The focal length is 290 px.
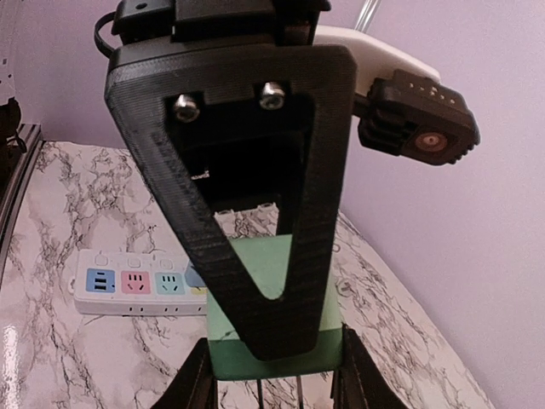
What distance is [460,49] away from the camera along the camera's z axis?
0.486m

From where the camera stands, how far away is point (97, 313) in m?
0.282

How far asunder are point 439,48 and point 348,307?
591mm

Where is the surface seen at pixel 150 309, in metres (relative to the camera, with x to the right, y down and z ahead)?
(-0.133, 0.124, 0.306)

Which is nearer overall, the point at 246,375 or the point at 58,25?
the point at 246,375

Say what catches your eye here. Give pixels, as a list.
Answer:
- plug (282, 264)

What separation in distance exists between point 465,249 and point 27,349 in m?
0.700

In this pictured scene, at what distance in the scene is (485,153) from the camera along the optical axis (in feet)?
1.496

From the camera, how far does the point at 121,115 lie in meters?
0.060

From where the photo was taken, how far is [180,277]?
1.142 feet

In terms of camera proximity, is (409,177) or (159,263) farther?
(409,177)

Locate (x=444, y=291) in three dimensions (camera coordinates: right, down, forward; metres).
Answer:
(0.369, 0.184, 0.510)

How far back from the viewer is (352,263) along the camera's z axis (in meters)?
0.571

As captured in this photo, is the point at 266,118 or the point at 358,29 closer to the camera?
the point at 266,118

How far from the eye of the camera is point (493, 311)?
16.28 inches

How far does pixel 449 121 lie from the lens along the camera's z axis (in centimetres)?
10.2

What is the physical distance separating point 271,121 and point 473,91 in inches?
24.43

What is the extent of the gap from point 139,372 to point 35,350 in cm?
11.7
